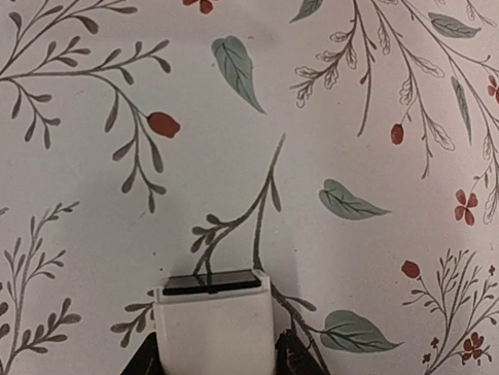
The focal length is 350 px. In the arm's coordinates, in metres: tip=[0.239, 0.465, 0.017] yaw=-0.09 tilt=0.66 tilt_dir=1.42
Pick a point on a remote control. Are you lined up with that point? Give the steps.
Remote control: pixel (214, 334)
Spot straight below the gripper: (220, 345)
Offset right in the image ≈ -0.002 m
Offset up in the image ≈ 0.009 m
Image right, in the arm's axes = (cos(yaw), sin(yaw)) = (cos(-0.09), sin(-0.09)) = (0.996, -0.090)
Image up, in the arm's axes = (-sin(yaw), cos(yaw)) = (0.090, 0.996)
Move = offset right × image right + offset up × image up = -0.002 × (0.996, -0.090) + 0.009 × (0.090, 0.996) = (-0.001, 0.009) m
New position = tip + move = (0.239, 0.465) + (-0.001, 0.009) = (0.238, 0.474) m
Length of the move = √((-0.001)² + 0.009²) = 0.009 m
Lined up (within 0.02 m)? 0.009 < 0.02, so yes
